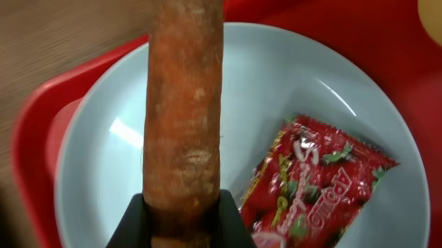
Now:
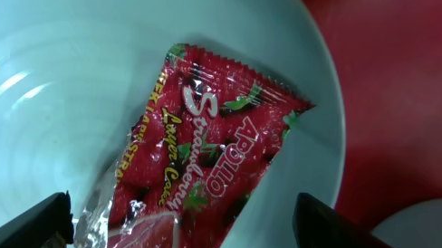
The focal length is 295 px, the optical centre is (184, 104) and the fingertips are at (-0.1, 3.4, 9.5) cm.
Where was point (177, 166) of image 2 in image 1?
[287, 197]
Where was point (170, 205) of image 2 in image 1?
[279, 230]
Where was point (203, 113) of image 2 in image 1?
[307, 161]
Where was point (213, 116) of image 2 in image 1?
[314, 164]
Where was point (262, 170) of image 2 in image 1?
[354, 212]
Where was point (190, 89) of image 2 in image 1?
[299, 143]
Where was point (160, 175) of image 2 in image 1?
[274, 202]
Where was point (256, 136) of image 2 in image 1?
[350, 183]
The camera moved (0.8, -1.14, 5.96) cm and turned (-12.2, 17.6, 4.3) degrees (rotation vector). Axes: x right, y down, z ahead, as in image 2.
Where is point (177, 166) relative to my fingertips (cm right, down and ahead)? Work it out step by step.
Same point in image 1: (287, 197)
Lens distortion: small
With the camera's turn undone = (287, 197) rotated by (12.2, -17.6, -4.3) degrees = (194, 124)
Parallax in y = 124 - 166 = -42 px
Pixels from centre = 124 - 104 = 20 px
Depth = (focal length * move down - pixels from centre * move ahead) / parallax = (295 * (-1.14) - 20 * 5.96) / (-42) = (-336.3 - 119.2) / (-42) = -455.5 / (-42) = 10.8 cm
Right of the camera = (x - centre x) * depth / focal length = (177 - 184) * 10.8 / 295 = -0.3 cm
Down from the camera = (y - centre y) * depth / focal length = (166 - 104) * 10.8 / 295 = 2.3 cm
Offset = (right, down, depth) - fingertips = (-0.3, 2.3, 10.8) - (-0.1, 3.4, 9.5) = (-0.2, -1.1, 1.3) cm
Between the fingers? no
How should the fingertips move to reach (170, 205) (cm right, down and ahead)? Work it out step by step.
Same point in image 1: (279, 230)
Lens distortion: small
With the camera's turn undone = (279, 230) rotated by (12.2, -17.6, -4.3) degrees = (188, 153)
Parallax in y = 153 - 205 = -52 px
Pixels from centre = 153 - 104 = 49 px
Depth = (focal length * move down - pixels from centre * move ahead) / parallax = (295 * (-1.14) - 49 * 5.96) / (-52) = (-336.3 - 292.04) / (-52) = -628.34 / (-52) = 12.1 cm
Right of the camera = (x - centre x) * depth / focal length = (170 - 184) * 12.1 / 295 = -0.6 cm
Down from the camera = (y - centre y) * depth / focal length = (205 - 104) * 12.1 / 295 = 4.1 cm
Offset = (right, down, depth) - fingertips = (-0.6, 4.1, 12.1) - (-0.1, 3.4, 9.5) = (-0.5, 0.7, 2.6) cm
Between the fingers? no
